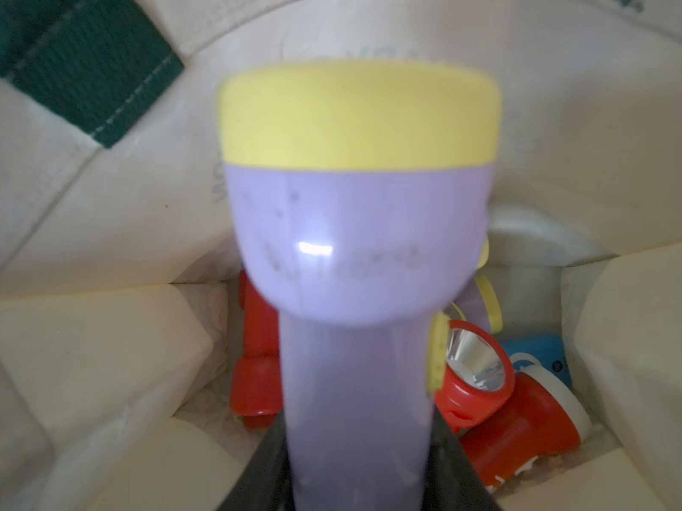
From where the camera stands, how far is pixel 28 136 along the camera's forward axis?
8.8 cm

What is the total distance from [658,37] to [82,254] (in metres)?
0.209

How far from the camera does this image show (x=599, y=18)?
74 millimetres

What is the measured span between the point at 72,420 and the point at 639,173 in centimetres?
24.0

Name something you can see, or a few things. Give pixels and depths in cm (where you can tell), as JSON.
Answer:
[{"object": "lilac flashlight", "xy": [358, 265]}, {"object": "blue flashlight", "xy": [541, 353], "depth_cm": 20.9}]

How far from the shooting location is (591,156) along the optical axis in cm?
11.2

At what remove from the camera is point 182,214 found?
0.154m

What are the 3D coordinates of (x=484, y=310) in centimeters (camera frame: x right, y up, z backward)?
(10.9, -3.9, -21.0)

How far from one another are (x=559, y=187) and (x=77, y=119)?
19.8cm

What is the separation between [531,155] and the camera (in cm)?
13.1

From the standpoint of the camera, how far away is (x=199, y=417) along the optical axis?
0.718ft

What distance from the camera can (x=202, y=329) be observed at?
217mm

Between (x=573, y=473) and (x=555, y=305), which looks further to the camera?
(x=555, y=305)

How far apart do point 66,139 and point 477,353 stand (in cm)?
18.2

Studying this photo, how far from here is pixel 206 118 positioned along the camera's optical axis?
0.117 m

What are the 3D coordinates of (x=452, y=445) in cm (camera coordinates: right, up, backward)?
(2.8, -4.5, -7.1)

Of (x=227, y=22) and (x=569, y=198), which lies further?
(x=569, y=198)

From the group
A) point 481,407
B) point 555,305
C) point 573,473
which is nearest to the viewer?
point 481,407
